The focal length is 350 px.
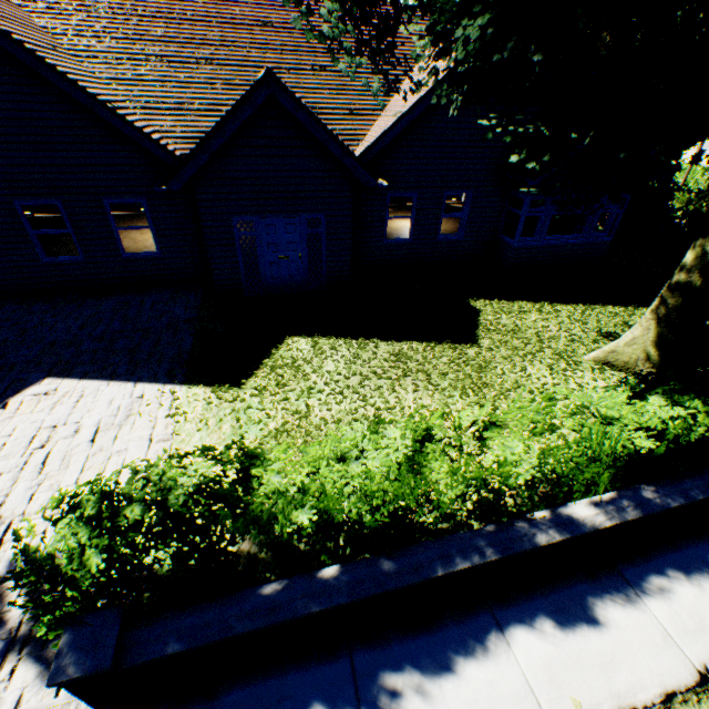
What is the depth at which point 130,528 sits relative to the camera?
303 centimetres

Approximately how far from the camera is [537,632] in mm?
3859

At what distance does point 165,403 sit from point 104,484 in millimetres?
3527

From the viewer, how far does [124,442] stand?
5.96 metres

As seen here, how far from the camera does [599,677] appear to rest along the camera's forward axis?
3.56 m

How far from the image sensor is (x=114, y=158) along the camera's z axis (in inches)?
356

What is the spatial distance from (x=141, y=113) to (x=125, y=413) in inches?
321

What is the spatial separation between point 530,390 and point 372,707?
19.0 ft

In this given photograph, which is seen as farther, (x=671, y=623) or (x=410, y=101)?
(x=410, y=101)

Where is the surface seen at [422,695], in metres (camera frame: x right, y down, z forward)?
(0.66, 3.28, 3.41)

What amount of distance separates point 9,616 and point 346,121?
1251cm

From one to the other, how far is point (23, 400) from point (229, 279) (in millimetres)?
5435

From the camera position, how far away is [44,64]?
7496mm

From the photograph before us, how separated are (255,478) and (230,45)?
12870mm

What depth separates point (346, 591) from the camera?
3.49 m

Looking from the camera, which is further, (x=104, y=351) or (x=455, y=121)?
(x=455, y=121)

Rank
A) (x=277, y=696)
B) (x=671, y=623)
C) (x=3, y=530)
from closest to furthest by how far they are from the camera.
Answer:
1. (x=277, y=696)
2. (x=671, y=623)
3. (x=3, y=530)

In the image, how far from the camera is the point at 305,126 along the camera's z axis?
875 cm

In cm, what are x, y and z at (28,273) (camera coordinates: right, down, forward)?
(-916, -229, 995)

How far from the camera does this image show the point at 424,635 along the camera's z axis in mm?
3807

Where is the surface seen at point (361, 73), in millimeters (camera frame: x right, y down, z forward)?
(231, -9005, 11367)

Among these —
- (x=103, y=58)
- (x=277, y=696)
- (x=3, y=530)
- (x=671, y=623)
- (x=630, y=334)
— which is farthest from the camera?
(x=103, y=58)

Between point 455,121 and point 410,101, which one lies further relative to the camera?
point 455,121
